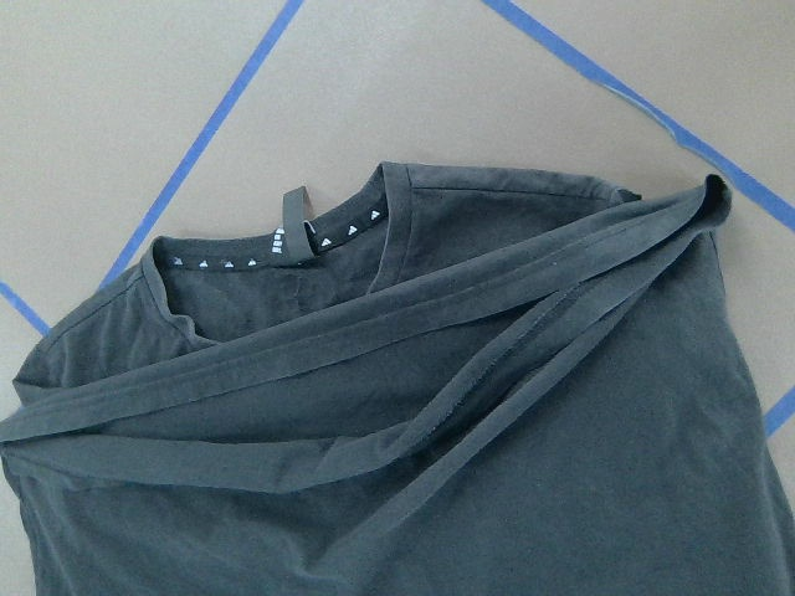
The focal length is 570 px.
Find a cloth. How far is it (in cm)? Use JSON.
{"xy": [492, 396], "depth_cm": 35.4}
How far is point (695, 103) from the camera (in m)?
0.329
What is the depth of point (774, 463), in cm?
33.2
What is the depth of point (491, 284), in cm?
34.4
